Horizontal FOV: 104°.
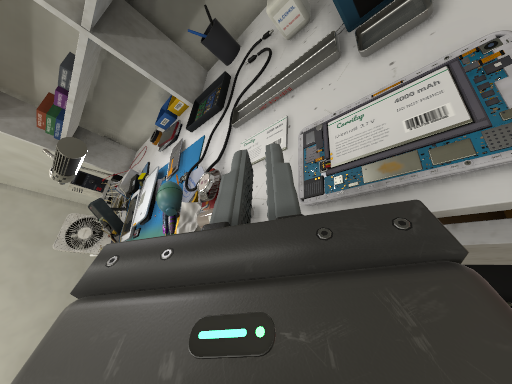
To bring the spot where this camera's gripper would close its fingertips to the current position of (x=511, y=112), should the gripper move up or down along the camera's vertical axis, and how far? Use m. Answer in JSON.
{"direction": "up", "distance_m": 0.028}

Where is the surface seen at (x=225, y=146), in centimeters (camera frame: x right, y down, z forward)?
(-6.4, -9.5, 42.3)

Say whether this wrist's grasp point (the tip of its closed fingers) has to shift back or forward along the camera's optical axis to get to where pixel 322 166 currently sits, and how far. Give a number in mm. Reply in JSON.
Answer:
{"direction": "forward", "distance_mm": 76}

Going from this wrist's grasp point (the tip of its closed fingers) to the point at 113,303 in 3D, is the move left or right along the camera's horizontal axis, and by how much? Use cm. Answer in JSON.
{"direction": "left", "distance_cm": 4.2}

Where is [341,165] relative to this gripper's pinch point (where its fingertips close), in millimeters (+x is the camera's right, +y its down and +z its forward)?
(88, -3, 62)

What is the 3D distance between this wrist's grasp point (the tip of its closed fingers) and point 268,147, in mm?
14

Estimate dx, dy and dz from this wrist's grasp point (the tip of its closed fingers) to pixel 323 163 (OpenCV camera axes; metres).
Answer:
(0.073, -0.007, 0.076)

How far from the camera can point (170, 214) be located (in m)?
0.438

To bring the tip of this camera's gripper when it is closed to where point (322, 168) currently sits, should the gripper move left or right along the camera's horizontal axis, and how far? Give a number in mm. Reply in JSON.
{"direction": "right", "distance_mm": 72}

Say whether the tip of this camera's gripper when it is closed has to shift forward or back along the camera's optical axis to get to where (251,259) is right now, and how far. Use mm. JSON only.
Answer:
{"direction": "back", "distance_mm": 93}

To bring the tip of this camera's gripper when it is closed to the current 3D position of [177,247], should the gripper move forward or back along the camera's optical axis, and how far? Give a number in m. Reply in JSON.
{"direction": "back", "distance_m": 0.083}

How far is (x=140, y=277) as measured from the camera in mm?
62

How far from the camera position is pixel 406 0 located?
231 millimetres

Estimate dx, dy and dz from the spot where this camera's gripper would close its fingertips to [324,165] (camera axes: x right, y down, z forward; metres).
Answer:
(0.074, -0.005, 0.074)

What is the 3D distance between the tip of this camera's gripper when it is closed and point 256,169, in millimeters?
175

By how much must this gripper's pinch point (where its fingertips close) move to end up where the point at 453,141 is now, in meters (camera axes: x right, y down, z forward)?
(0.147, -0.013, 0.002)

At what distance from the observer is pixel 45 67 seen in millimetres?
818
